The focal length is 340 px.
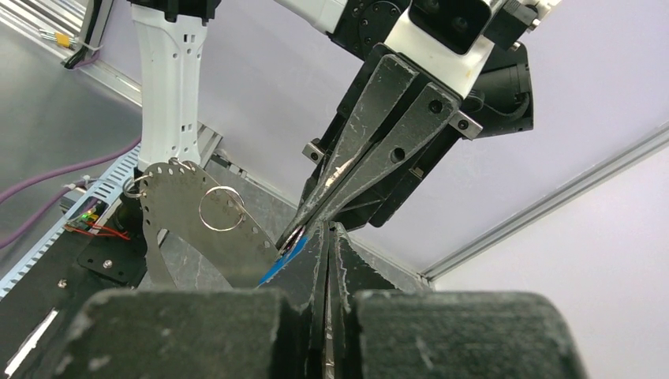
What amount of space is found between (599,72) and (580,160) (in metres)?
0.207

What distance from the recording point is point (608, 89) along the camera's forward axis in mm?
661

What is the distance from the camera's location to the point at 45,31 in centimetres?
63.5

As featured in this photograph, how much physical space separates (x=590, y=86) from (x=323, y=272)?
79.3 cm

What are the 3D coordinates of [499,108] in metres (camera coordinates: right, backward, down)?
(0.120, -0.243, -0.059)

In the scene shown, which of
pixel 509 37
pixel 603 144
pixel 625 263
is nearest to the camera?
pixel 509 37

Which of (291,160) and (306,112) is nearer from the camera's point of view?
(306,112)

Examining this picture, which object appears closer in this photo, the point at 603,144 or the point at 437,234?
the point at 603,144

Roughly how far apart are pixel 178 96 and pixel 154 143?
67mm

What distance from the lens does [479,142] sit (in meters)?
0.757

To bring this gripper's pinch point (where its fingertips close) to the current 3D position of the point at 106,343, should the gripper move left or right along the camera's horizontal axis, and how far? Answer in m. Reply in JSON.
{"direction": "left", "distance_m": 0.019}

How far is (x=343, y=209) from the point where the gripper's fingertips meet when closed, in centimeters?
5.2

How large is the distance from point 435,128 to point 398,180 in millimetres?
43

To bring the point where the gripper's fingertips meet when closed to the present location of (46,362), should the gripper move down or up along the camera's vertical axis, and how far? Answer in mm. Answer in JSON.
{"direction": "down", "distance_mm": 171}

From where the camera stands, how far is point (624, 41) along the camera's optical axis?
60.5 cm

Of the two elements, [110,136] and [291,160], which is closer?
[110,136]

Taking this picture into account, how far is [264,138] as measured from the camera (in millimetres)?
787

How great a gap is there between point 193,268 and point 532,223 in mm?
800

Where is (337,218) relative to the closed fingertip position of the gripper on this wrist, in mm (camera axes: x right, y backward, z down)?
(4, -63, 0)

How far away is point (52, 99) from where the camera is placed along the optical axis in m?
0.563

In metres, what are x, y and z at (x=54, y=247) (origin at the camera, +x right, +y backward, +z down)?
(-0.359, -0.437, 0.073)

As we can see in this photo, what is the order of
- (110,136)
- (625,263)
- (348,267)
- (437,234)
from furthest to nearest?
(437,234) > (625,263) > (110,136) > (348,267)

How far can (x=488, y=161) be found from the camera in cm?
78.5

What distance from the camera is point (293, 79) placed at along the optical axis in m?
0.692

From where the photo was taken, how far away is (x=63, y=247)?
1.452 feet

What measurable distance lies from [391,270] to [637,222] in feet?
1.745

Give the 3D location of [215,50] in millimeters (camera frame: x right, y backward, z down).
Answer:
(-230, -667, -275)
